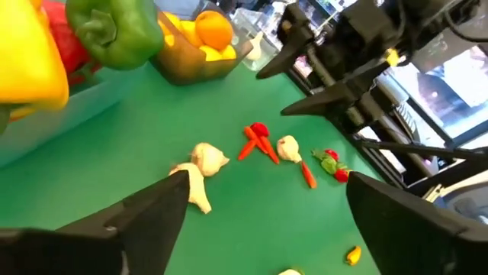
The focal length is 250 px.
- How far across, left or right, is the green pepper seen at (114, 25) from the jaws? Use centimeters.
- Left: 12.4 cm.
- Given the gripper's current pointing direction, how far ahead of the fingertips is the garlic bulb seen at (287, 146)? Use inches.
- Approximately 12.6 in.
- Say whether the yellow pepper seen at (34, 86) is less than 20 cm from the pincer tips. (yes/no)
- Yes.
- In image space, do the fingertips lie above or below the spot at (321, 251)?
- Above.
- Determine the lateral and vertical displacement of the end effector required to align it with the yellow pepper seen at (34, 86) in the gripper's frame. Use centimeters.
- Left: 13.0 cm, then up: 3.6 cm.
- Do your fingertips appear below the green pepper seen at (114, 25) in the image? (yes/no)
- Yes.
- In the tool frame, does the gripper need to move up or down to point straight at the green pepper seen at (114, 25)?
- Up.
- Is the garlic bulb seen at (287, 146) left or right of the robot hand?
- Right.
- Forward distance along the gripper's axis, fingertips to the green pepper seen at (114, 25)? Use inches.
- Approximately 5.3 in.
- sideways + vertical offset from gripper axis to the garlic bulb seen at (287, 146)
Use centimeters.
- Right: 6.2 cm, then down: 10.8 cm.
